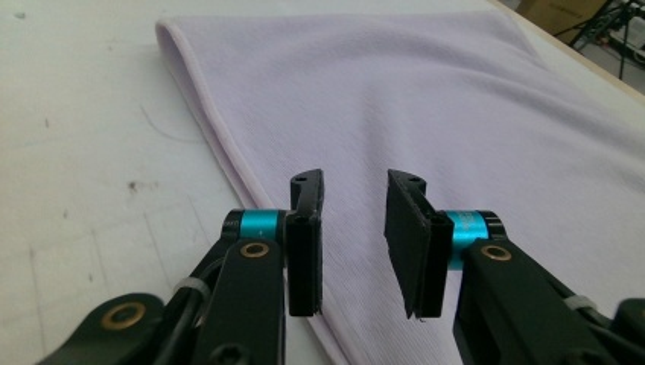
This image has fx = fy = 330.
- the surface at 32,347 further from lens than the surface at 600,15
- No
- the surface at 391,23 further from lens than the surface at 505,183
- Yes
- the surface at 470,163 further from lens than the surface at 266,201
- Yes
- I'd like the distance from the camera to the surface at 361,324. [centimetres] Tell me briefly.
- The z-distance from the camera to the surface at 361,324 is 13.7 cm.
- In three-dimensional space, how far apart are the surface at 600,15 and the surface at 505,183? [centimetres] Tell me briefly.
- The straight-line distance between the surface at 600,15 and the surface at 505,183 is 276.9 cm.
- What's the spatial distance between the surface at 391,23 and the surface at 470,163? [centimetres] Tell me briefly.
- The straight-line distance between the surface at 391,23 and the surface at 470,163 is 15.8 cm.
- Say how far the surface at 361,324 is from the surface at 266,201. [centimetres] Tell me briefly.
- The real-world distance between the surface at 361,324 and the surface at 266,201 is approximately 7.1 cm.
